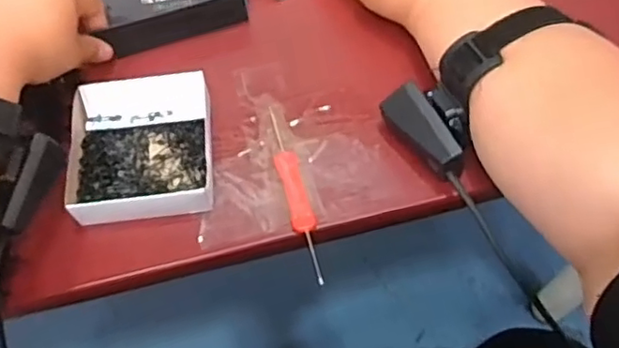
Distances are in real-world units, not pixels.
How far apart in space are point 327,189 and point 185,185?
0.336ft

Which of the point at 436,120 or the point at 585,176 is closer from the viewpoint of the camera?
the point at 585,176

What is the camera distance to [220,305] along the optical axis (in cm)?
110.2

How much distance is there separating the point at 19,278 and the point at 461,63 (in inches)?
13.11

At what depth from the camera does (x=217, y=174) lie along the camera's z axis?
439 mm

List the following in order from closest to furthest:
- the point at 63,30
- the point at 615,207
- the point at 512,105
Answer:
1. the point at 615,207
2. the point at 512,105
3. the point at 63,30

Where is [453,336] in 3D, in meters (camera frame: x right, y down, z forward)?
(0.262, 0.296, 1.093)

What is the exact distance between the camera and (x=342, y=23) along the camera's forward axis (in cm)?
51.1

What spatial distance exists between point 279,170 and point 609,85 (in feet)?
0.704

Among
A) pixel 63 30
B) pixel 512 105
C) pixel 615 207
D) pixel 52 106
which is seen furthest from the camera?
pixel 52 106

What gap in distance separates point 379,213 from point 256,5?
0.222 meters

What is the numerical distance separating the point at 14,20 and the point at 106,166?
115 mm

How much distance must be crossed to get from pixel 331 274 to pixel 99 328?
0.430 m

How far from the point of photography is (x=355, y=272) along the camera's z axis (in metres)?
1.142

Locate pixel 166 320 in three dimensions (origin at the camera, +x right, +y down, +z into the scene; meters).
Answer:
(-0.261, 0.267, 1.086)

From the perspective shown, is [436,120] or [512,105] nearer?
[512,105]

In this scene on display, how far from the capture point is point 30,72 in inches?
15.23

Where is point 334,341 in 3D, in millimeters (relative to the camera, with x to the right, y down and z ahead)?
(45, 307, 1091)

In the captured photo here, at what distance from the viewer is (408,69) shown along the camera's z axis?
1.570 ft

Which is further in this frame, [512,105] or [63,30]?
[63,30]

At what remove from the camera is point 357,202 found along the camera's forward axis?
1.398 feet

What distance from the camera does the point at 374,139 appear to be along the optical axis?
446 mm

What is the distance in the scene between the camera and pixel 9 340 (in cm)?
98.4
